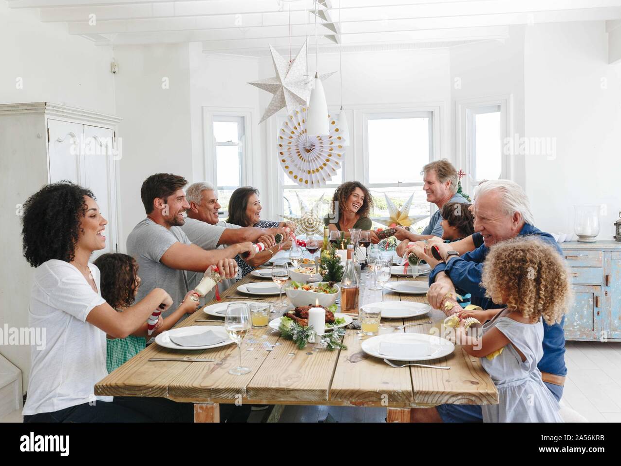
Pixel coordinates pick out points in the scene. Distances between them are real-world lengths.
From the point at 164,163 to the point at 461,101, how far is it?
10.2 ft

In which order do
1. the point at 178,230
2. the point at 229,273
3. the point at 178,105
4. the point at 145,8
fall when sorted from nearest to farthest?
the point at 229,273 → the point at 178,230 → the point at 145,8 → the point at 178,105

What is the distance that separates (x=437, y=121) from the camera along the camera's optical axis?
5.99 metres

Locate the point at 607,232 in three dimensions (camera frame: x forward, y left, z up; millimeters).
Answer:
(5066, -2669, 6)

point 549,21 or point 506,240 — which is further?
point 549,21

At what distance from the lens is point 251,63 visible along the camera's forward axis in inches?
240

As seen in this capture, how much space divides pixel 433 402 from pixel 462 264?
39.0 inches

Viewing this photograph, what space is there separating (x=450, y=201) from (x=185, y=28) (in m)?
2.88

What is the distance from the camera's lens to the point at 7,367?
3688 millimetres

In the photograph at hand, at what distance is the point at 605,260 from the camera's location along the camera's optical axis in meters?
4.57

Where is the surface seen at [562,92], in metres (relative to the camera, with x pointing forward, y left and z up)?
(5.14, -2.30, 1.28)

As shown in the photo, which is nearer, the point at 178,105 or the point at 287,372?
the point at 287,372

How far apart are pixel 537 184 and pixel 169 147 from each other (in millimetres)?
3589

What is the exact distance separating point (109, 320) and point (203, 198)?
6.45ft

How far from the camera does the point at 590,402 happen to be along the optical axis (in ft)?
11.4

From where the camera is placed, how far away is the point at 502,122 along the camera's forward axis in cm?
551

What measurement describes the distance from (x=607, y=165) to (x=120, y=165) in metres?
4.68

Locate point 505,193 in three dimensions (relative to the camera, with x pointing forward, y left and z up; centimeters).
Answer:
(220, -76, 16)

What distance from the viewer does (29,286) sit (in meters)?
3.69

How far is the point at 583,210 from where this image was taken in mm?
4837

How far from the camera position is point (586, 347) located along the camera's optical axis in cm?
465

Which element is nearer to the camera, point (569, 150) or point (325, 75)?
point (325, 75)

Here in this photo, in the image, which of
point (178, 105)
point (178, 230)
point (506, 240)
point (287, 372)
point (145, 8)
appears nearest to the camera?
point (287, 372)
